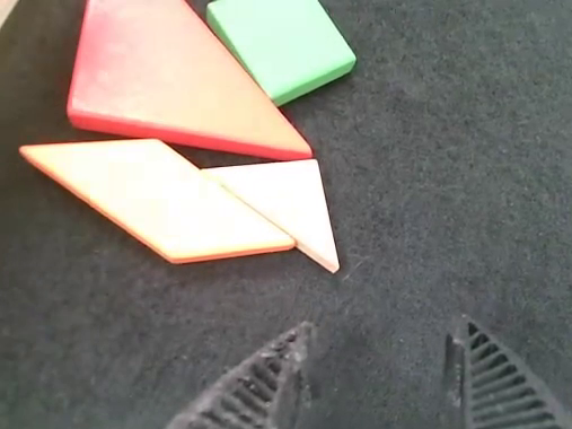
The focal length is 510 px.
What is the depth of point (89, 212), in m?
0.137
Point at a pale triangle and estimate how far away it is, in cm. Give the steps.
Pixel: (288, 203)
Opposite edges: (270, 220), (317, 161)
Apparent size = sqrt((317 - 270)^2 + (220 - 161)^2) = 75 px
Physical size ≈ 2.3 cm
Depth = focal length * physical size / apparent size = 510 * 2.3 / 75 = 15.6 cm
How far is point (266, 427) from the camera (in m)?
0.094
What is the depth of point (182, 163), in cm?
14.1
